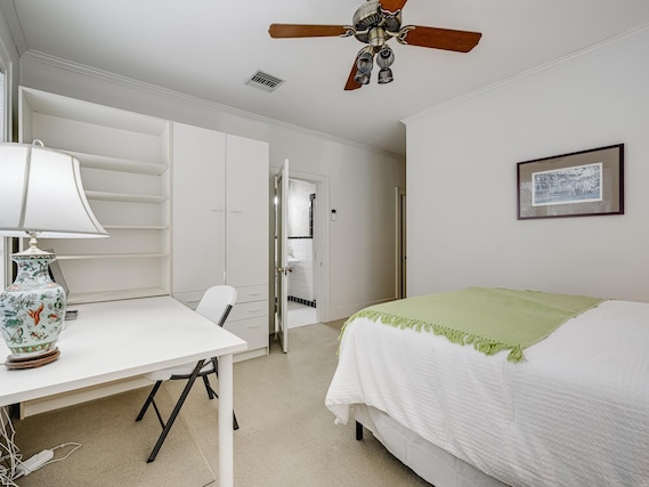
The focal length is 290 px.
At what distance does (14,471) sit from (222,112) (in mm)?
3235

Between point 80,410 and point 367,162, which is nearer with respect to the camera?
point 80,410

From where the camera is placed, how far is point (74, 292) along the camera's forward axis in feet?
7.37

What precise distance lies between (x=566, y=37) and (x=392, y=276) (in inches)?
146

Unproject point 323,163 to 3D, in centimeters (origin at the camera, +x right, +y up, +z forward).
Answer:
(-3, 115, 419)

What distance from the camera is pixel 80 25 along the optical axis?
1.99m

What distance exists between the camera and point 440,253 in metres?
3.36

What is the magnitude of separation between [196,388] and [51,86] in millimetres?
2790

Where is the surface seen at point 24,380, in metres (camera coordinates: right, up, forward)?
(-0.94, -0.43, 0.87)

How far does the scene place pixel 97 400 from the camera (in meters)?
2.11

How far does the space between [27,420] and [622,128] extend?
4.68 m

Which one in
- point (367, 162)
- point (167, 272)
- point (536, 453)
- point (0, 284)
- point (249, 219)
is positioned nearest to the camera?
point (536, 453)

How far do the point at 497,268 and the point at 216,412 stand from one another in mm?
2780

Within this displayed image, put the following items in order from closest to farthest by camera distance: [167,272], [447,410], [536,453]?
[536,453], [447,410], [167,272]

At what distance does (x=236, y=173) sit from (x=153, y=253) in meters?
1.05

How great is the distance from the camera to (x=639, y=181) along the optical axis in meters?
2.23

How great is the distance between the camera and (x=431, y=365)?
49.1 inches

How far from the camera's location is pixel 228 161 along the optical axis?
2.77 meters

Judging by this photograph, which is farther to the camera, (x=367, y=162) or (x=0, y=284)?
(x=367, y=162)

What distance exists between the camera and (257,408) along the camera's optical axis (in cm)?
204

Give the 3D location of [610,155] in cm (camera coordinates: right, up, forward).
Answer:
(219, 68, 234)

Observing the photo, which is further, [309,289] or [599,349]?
[309,289]

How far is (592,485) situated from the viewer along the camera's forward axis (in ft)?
2.86
